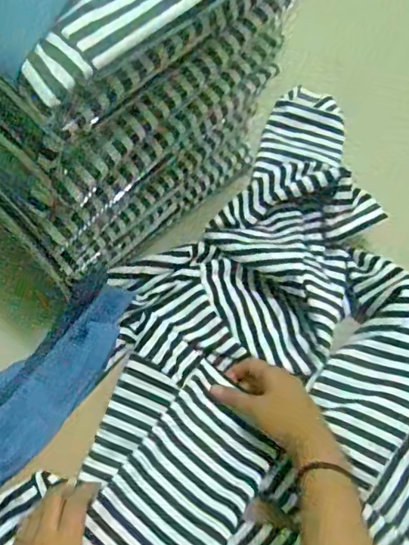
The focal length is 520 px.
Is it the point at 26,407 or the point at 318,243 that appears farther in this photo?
the point at 318,243

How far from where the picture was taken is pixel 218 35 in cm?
39.3

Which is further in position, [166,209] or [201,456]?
[166,209]

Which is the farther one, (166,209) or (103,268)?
(166,209)

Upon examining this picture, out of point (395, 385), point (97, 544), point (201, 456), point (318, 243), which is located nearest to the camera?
point (97, 544)

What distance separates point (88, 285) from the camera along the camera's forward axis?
0.48 metres

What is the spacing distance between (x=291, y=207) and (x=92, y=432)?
31.1cm

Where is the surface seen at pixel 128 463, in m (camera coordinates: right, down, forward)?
(-0.069, 0.169, 0.446)

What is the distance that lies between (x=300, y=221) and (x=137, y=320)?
0.674ft

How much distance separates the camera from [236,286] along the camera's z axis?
0.56 meters

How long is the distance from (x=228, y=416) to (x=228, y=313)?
0.341 feet

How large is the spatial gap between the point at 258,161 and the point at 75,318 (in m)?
0.29

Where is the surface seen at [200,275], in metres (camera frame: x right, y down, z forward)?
(-0.008, 0.005, 0.548)

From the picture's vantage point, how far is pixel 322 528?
362 mm

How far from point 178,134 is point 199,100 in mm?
31

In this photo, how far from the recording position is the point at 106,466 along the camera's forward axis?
17.31 inches

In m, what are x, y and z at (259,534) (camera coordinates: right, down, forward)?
(0.044, 0.226, 0.455)

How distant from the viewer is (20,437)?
44.1cm

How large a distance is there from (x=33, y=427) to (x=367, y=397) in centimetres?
30.8

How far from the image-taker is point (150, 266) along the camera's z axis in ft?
1.75

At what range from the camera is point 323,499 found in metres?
0.37

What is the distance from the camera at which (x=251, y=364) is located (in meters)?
0.51

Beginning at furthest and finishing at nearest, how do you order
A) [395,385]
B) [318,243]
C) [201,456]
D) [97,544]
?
[318,243]
[395,385]
[201,456]
[97,544]
